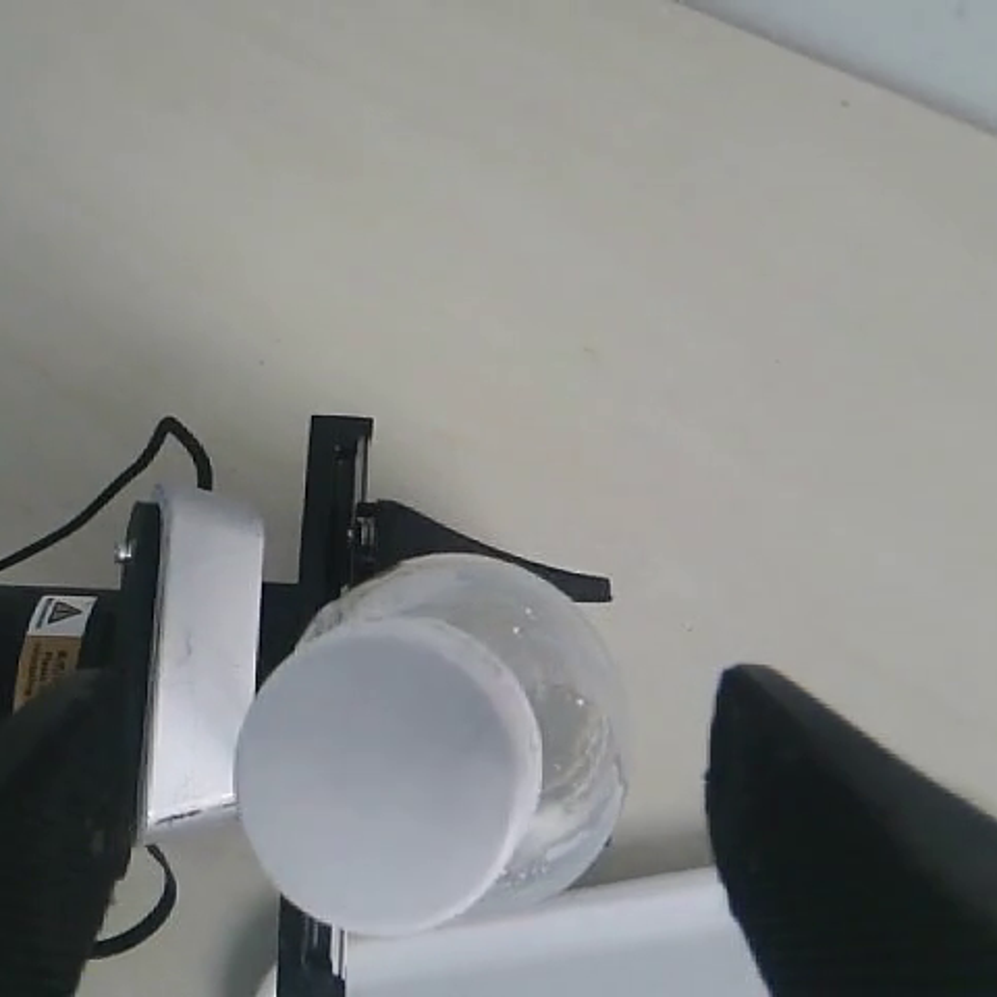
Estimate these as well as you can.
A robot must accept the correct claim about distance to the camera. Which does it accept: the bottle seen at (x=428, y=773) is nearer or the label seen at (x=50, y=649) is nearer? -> the bottle is nearer
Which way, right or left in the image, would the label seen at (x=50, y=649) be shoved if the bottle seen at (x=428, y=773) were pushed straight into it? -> left
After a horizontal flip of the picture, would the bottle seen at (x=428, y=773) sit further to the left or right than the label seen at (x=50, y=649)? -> left
